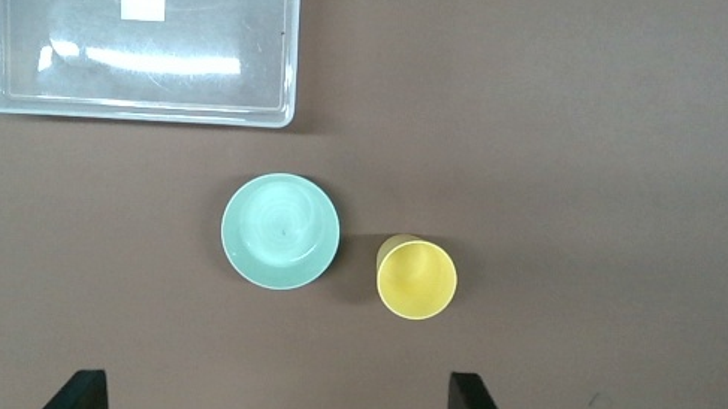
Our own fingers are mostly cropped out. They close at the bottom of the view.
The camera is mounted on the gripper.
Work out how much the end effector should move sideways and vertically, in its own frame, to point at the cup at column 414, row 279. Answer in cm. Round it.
Right: 11cm, down: 7cm
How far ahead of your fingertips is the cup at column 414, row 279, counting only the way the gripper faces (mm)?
Roughly 428mm
